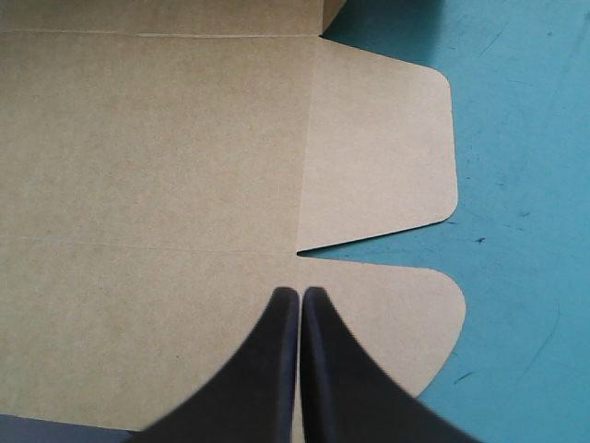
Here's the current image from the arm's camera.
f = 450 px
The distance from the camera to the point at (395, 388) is 0.076 m.
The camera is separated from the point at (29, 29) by 0.369 m.
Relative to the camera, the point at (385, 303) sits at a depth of 0.258 m.
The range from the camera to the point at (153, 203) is 0.293 m.
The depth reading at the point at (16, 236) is 0.288 m.
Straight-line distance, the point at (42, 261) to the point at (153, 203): 0.073 m.
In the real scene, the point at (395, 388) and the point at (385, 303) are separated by 0.187 m, point to point.
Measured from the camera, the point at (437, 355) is 0.244 m away.
